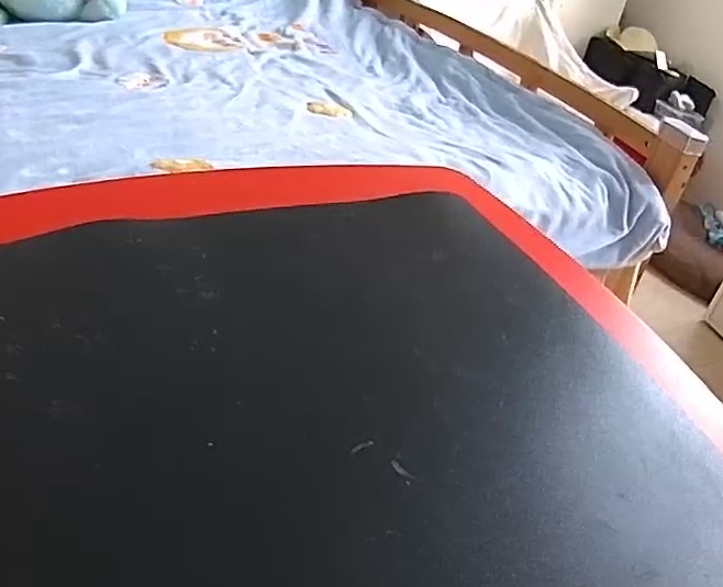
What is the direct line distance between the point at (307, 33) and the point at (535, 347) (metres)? It comes to 1.097 metres.
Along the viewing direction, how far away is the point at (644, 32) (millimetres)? The depth is 2083 millimetres.
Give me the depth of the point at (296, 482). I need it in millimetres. About 343 millimetres from the camera.
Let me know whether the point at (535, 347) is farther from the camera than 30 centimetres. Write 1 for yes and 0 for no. 1
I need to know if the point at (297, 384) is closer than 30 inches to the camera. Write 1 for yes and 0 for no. 1
